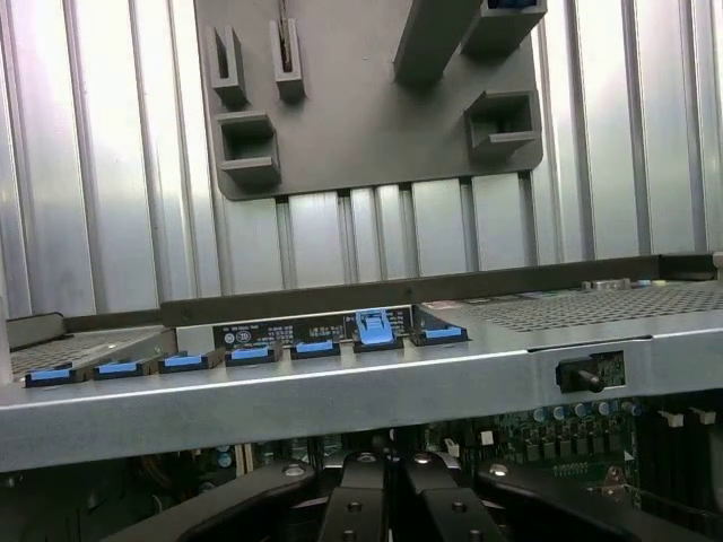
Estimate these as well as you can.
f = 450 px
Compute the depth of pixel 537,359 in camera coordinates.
Looks like 12.1 centimeters.
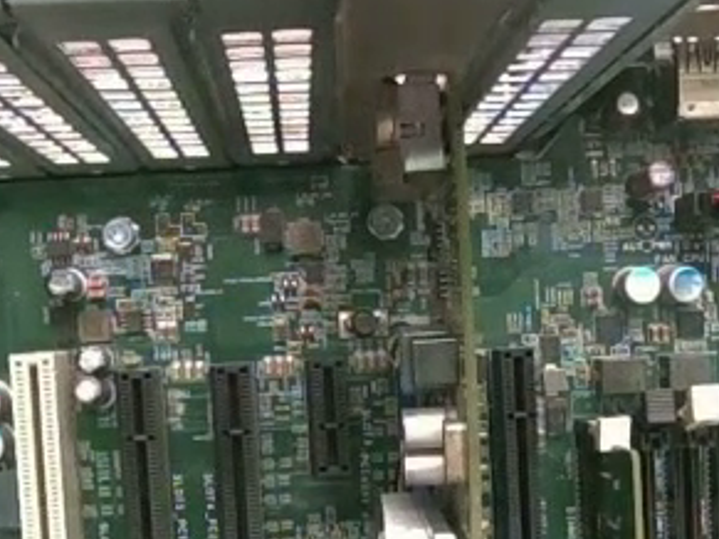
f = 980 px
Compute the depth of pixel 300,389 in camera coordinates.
Looks like 21.6 centimeters.
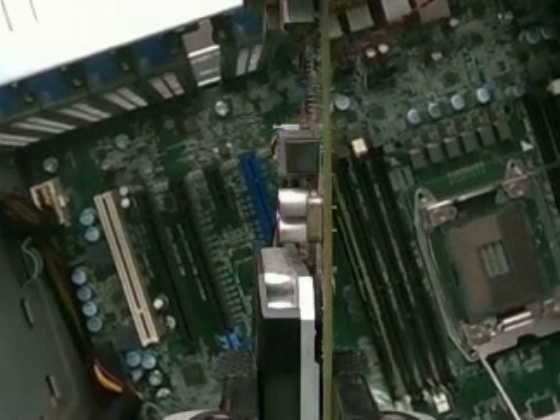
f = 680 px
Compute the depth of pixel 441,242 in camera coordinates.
Looks like 39.3 centimeters.
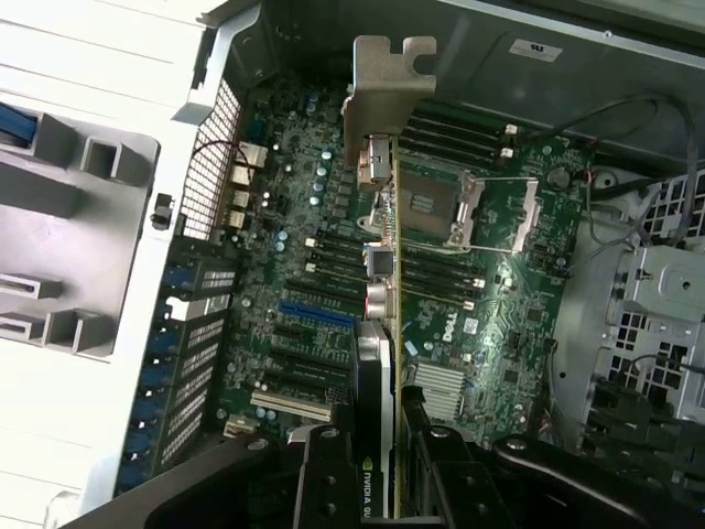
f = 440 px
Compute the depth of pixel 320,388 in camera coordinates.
Looks like 38.2 centimeters.
